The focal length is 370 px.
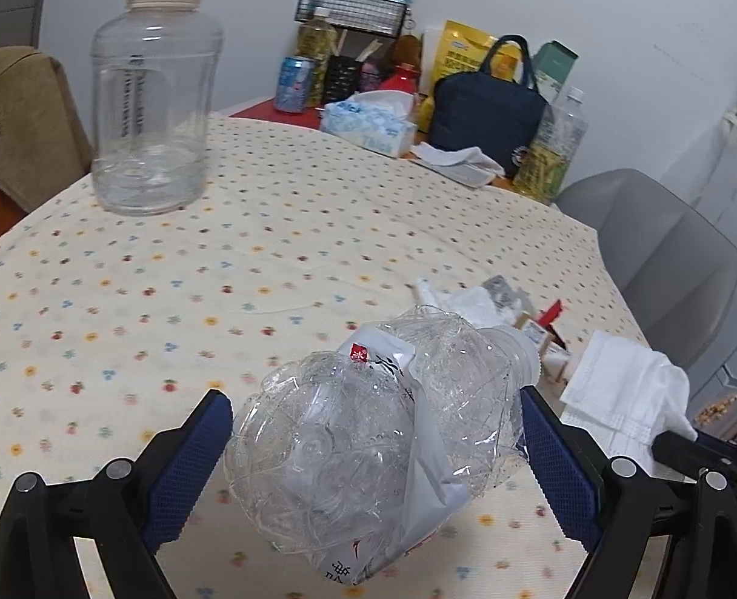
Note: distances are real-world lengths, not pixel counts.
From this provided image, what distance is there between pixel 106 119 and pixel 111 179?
54 mm

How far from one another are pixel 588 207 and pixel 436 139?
1.228ft

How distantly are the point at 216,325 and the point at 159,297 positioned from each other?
0.156ft

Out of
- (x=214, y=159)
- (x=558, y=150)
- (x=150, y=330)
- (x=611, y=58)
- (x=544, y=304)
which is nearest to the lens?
(x=150, y=330)

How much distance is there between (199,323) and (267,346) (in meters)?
0.047

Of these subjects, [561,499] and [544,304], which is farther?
[544,304]

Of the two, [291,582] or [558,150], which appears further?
[558,150]

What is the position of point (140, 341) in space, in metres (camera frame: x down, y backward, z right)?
(0.026, -0.191, -0.136)

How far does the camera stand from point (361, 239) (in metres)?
0.343

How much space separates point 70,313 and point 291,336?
153 mm

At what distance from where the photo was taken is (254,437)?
10.6 cm

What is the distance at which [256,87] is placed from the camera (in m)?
0.904

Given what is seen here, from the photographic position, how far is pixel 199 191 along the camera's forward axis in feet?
1.081

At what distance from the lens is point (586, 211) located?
27.87 inches

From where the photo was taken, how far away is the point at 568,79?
0.800m

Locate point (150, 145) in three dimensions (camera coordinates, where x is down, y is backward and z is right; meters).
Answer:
(-0.129, -0.257, -0.185)

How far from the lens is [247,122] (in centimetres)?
53.9

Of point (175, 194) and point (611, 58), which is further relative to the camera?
point (611, 58)

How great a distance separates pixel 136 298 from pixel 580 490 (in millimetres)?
253

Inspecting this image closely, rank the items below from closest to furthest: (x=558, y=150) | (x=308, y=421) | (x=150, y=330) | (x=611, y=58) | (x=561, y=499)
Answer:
1. (x=561, y=499)
2. (x=308, y=421)
3. (x=150, y=330)
4. (x=558, y=150)
5. (x=611, y=58)

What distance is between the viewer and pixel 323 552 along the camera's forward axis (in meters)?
0.086

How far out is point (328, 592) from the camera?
121 mm

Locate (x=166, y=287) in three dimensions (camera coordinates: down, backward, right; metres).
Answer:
(-0.007, -0.229, -0.138)
